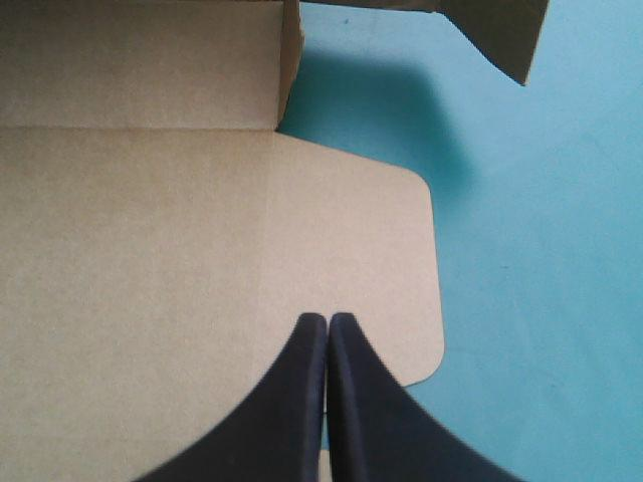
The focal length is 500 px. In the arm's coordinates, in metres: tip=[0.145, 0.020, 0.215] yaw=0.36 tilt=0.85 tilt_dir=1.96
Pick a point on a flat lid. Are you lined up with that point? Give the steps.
Flat lid: pixel (152, 252)
Going straight down, the gripper lands at: (326, 415)
Gap right in the picture: about -0.100 m
Gap up in the picture: about 0.084 m
Picture right, in the arm's axes = (cos(yaw), sin(yaw)) = (cos(0.36), sin(0.36)) = (0.936, 0.352)
Picture up, in the arm's axes = (-sin(yaw), cos(yaw)) = (-0.352, 0.936)
Move = gap right * picture right + gap up * picture up = -0.100 * (0.936, 0.352) + 0.084 * (-0.352, 0.936) = (-0.123, 0.043) m
Target = tip + move = (0.145, 0.020) + (-0.123, 0.043) = (0.022, 0.063) m
Length of the move = sqrt((-0.123)^2 + 0.043^2) = 0.130 m
Lined up (within 0.02 m)? 0.130 >= 0.02, so no
